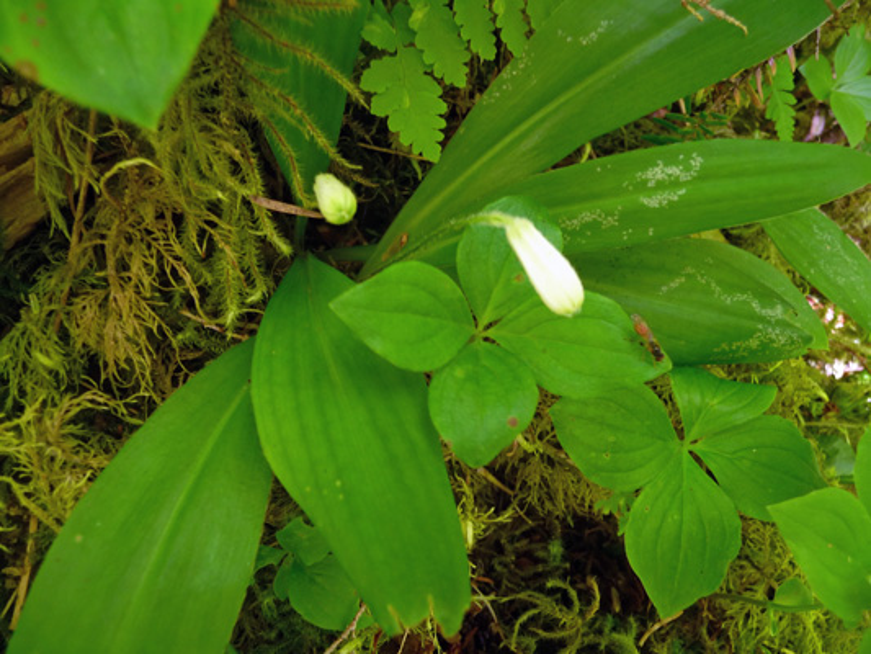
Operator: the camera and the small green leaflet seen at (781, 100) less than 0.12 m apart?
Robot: no
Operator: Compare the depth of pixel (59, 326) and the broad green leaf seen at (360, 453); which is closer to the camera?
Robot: the broad green leaf seen at (360, 453)
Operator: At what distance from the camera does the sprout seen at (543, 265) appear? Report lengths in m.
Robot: 0.142 m
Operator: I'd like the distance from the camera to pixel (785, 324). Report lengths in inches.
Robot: 7.4 in
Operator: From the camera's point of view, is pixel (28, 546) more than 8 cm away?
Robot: yes
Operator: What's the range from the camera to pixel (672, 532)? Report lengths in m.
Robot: 0.195 m
